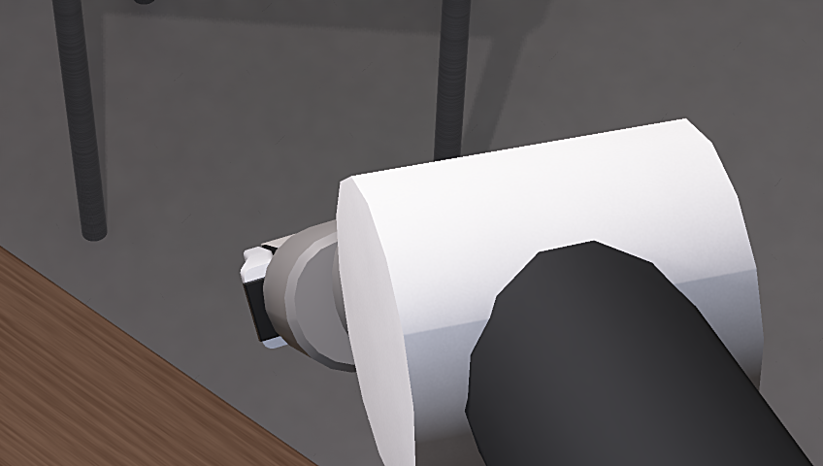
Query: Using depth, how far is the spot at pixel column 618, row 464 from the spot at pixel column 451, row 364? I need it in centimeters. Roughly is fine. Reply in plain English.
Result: Around 7cm, point to point.
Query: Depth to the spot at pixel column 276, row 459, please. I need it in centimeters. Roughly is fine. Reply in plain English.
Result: Maybe 111cm.
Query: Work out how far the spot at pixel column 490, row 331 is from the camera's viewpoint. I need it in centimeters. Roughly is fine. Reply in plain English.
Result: 51cm, roughly.
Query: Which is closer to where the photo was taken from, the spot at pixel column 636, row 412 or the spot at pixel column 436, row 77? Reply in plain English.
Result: The spot at pixel column 636, row 412, I think.
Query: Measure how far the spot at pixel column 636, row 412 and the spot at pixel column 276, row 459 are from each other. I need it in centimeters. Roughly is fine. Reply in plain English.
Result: Estimated: 67cm.
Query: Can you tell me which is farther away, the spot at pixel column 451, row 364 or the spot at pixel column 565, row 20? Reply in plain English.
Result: Probably the spot at pixel column 565, row 20.
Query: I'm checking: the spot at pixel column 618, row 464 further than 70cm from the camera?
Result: no
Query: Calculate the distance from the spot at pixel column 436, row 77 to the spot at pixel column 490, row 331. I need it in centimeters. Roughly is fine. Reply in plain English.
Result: 205cm or so.
